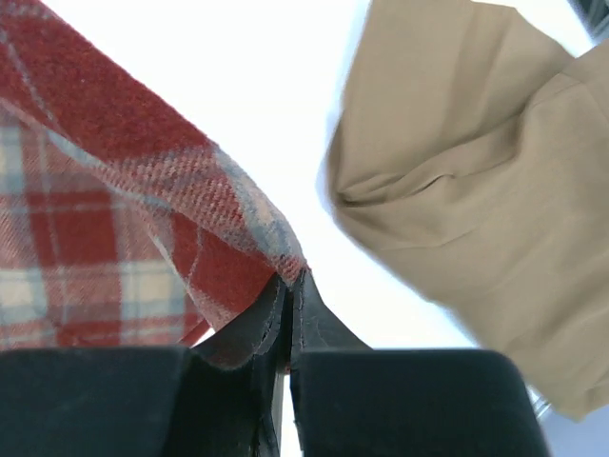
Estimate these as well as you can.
Q1. does the spot at pixel (422,209) sit further than 10 cm away from the lens
Yes or no?
A1. Yes.

Q2. Give the depth of the spot at pixel (4,226) relative to the camera.
A2. 23.9 cm.

Q3. Estimate depth: the spot at pixel (138,45).
A3. 24.5 cm.

